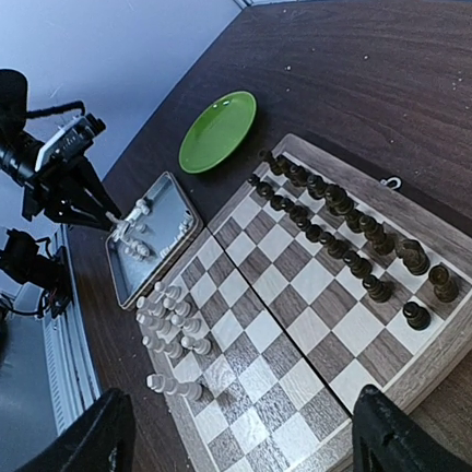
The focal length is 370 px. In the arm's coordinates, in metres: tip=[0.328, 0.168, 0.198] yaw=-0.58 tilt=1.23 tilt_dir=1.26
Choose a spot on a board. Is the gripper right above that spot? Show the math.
Board: pixel (354, 342)
Going straight down, the gripper lands at: (408, 432)
Error right in the picture: about -0.021 m
Error up in the picture: about 0.070 m
Picture right, in the arm's axes = (cos(yaw), sin(yaw)) = (cos(-0.58), sin(-0.58)) = (0.836, -0.548)
Picture up, in the arm's axes = (-sin(yaw), cos(yaw)) = (0.548, 0.836)
Move = error right * picture right + error up * picture up = -0.021 * (0.836, -0.548) + 0.070 * (0.548, 0.836) = (0.021, 0.070) m
Target = tip + move = (0.328, 0.168) + (0.021, 0.070) = (0.349, 0.238) m
Distance to move = sqrt(0.021^2 + 0.070^2) = 0.073 m
Lined up (within 0.02 m)? 0.073 >= 0.02, so no
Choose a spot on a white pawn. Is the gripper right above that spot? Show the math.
White pawn: pixel (201, 345)
Going straight down, the gripper lands at: (408, 432)
Error right in the picture: about -0.162 m
Error up in the picture: about 0.103 m
Picture right, in the arm's axes = (cos(yaw), sin(yaw)) = (cos(-0.58), sin(-0.58)) = (0.836, -0.548)
Picture up, in the arm's axes = (-sin(yaw), cos(yaw)) = (0.548, 0.836)
Move = error right * picture right + error up * picture up = -0.162 * (0.836, -0.548) + 0.103 * (0.548, 0.836) = (-0.079, 0.175) m
Target = tip + move = (0.328, 0.168) + (-0.079, 0.175) = (0.249, 0.343) m
Distance to move = sqrt((-0.079)^2 + 0.175^2) = 0.192 m
Lined up (within 0.02 m)? 0.192 >= 0.02, so no
